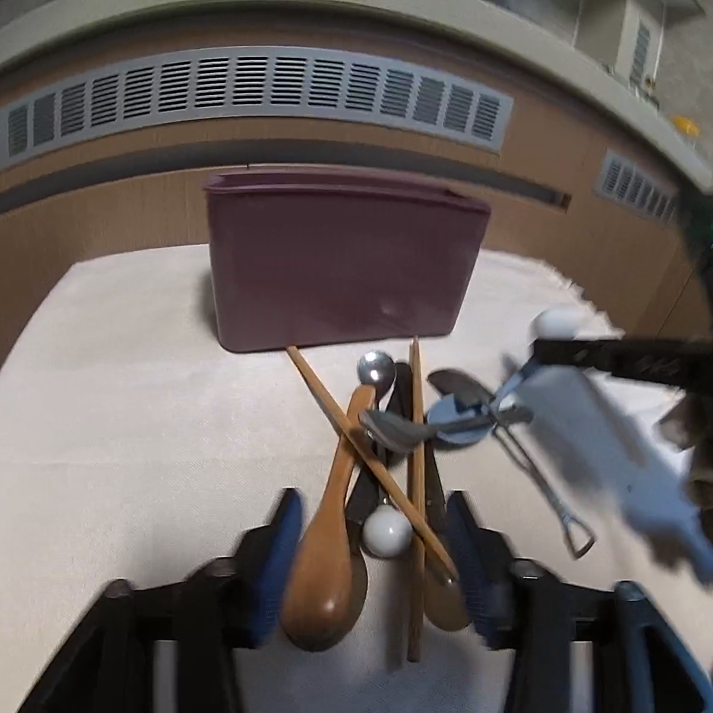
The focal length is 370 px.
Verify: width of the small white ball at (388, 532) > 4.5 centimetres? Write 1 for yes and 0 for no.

0

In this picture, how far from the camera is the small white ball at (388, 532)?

147 millimetres

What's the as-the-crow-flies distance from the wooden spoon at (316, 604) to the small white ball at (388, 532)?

43 millimetres

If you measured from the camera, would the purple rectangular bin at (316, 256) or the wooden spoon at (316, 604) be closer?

the wooden spoon

